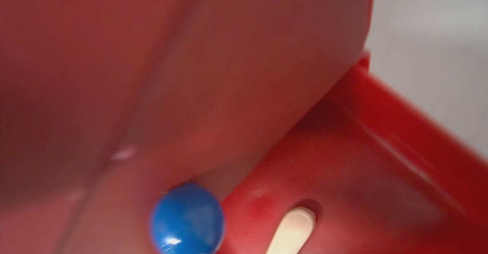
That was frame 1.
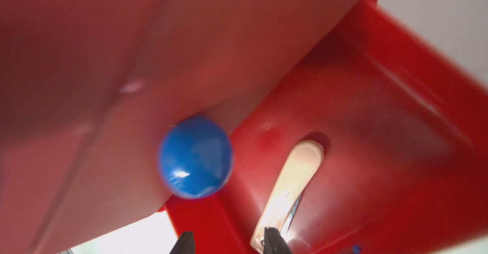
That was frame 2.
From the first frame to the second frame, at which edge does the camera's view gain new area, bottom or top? Bottom.
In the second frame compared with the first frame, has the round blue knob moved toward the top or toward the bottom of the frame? Toward the top.
